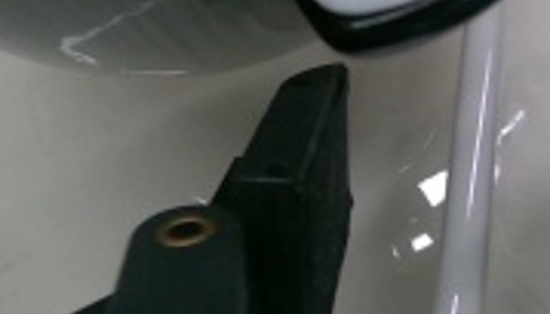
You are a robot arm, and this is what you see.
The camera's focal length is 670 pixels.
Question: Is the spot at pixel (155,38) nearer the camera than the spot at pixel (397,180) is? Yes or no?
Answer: yes

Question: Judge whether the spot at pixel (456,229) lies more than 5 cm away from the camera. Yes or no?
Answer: yes

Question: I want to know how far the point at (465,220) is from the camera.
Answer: 11.7 cm

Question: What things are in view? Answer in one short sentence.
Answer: A black gripper part, a white rod, a grey rounded object and a white object with a black rim are in view over a shiny pale surface.

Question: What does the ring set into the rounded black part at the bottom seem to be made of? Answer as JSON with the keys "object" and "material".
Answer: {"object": "ring", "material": "brass-coloured metal"}

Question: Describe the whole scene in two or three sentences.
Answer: A black gripper part reaches up from the bottom of a dim, slightly blurry close-up view. Behind it is a shiny pale grey surface with bright reflections, and a white rod runs up the right side. At the top are part of a grey rounded object and part of a white object with a black rim.

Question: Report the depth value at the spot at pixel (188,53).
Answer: 9.2 cm

